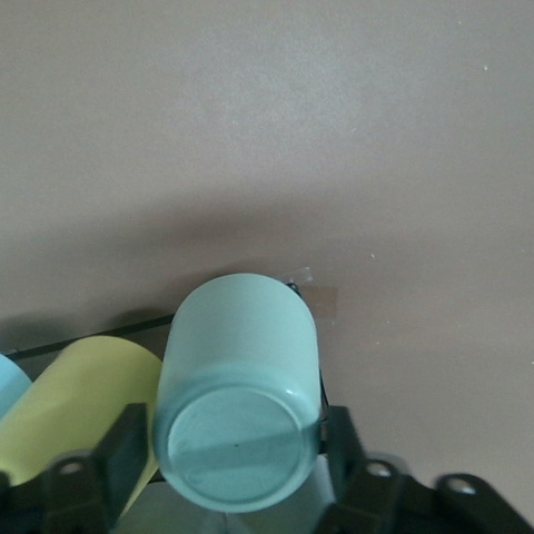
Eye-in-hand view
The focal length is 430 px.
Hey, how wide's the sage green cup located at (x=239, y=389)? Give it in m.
about 0.056 m

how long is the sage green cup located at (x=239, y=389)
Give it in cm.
about 10.0 cm

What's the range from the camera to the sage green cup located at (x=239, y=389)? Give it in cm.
about 13.6 cm

